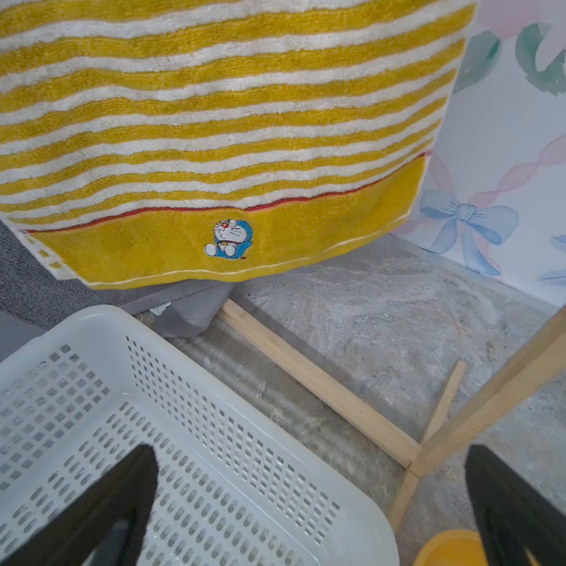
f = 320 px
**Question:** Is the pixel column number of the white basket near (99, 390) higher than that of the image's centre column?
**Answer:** no

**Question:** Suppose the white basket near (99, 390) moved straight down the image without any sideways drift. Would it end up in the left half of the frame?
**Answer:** yes

